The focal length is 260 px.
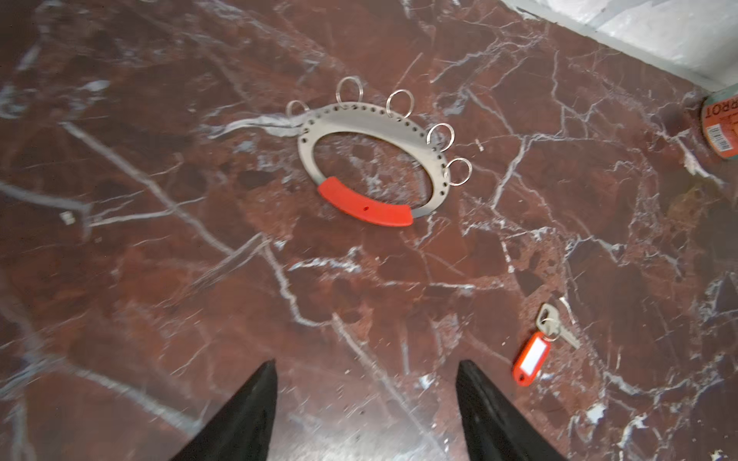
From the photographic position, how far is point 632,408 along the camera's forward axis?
0.249 metres

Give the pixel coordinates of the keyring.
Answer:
(359, 120)

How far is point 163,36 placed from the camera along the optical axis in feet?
0.655

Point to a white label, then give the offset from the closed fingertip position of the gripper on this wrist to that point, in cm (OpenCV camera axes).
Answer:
[531,357], offset (14.7, 5.6, 13.6)

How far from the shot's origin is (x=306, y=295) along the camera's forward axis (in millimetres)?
200

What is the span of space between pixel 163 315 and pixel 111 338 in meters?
0.032

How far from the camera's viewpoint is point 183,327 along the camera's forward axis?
181mm

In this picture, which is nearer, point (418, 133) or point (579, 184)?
point (418, 133)

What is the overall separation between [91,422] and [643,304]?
474mm

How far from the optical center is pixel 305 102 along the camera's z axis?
0.711ft

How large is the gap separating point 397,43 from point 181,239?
241mm

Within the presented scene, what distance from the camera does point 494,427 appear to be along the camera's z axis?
0.209 ft

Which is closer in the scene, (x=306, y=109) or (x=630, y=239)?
(x=306, y=109)

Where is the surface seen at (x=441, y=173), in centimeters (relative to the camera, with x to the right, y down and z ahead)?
(6.6, -4.7, 23.2)

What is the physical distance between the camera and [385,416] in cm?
20.2

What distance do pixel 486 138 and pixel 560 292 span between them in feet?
0.508

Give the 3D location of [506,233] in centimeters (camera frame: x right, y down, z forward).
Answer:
(13.0, 0.3, 24.2)

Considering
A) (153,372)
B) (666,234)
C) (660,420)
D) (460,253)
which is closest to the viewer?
(153,372)

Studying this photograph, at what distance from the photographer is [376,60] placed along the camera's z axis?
23.5 cm
